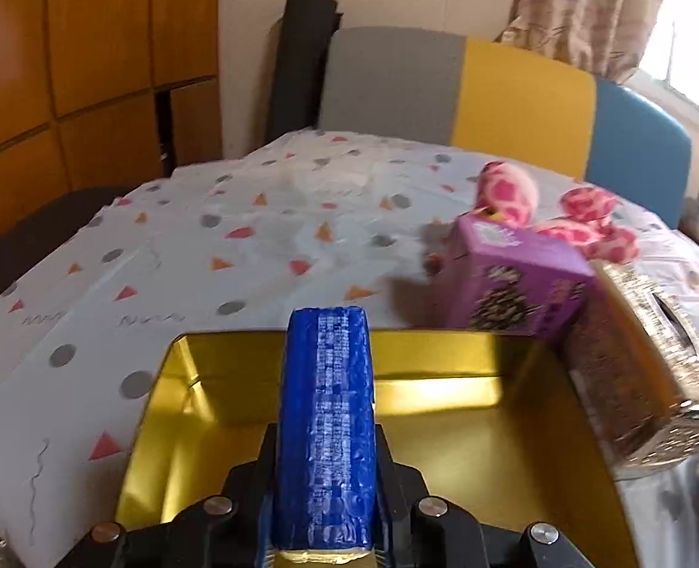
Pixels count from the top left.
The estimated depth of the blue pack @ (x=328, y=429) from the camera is 87 mm.
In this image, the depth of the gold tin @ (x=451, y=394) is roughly 273 mm.
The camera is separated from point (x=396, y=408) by 260 mm.
